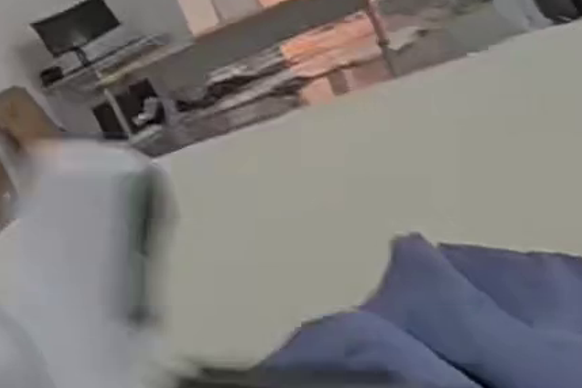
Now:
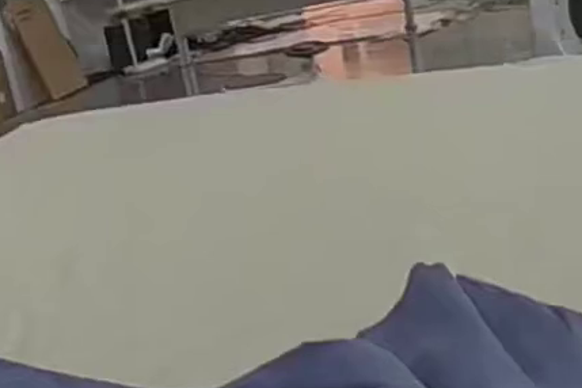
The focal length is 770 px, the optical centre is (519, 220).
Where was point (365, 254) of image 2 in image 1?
[351, 242]
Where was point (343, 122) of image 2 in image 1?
[322, 138]
